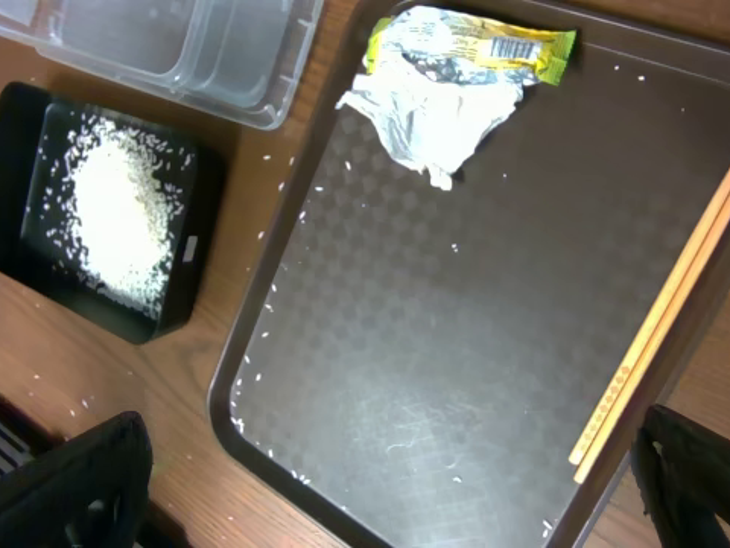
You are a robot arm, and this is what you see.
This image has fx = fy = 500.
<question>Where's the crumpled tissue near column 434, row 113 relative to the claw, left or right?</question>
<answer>right</answer>
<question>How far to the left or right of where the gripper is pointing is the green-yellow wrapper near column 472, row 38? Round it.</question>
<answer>5 cm right</answer>
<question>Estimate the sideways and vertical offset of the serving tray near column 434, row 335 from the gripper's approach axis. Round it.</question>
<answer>4 cm right, 12 cm down</answer>
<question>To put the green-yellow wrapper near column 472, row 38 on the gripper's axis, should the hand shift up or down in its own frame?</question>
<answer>up</answer>
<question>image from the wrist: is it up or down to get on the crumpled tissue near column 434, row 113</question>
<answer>up</answer>
